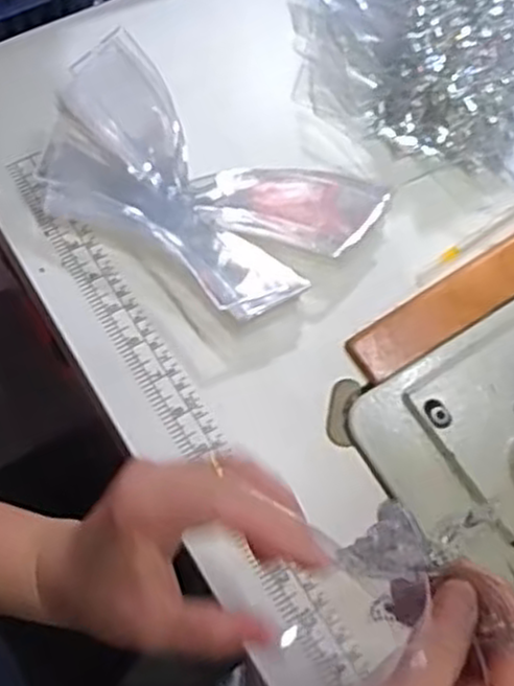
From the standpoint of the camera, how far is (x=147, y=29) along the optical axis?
22.80 inches

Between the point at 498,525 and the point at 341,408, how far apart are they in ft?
0.35

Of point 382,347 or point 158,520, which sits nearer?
point 158,520

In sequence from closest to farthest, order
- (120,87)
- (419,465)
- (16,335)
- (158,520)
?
(158,520), (419,465), (120,87), (16,335)

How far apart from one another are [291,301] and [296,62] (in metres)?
0.20

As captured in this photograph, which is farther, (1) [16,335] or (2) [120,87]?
(1) [16,335]

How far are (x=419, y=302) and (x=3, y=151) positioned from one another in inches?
11.33

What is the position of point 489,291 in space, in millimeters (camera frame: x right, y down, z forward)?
(143, -33, 509)

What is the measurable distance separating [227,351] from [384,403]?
9.8cm

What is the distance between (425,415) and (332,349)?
0.07 meters

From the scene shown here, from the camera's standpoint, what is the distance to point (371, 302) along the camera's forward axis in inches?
20.09

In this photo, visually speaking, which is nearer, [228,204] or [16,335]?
[228,204]

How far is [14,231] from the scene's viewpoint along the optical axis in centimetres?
49.8

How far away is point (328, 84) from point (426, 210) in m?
0.12

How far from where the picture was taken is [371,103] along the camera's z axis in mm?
562

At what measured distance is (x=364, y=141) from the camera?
562 millimetres

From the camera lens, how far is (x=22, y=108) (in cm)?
53.1

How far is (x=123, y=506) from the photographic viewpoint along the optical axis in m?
0.34

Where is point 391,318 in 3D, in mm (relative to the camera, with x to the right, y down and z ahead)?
(82, -16, 502)

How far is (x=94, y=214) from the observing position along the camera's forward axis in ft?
1.64

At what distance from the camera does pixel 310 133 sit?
1.839 ft

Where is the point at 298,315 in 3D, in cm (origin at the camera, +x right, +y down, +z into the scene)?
(2.5, -1.8, 50.2)

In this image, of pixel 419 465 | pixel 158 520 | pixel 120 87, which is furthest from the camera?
pixel 120 87
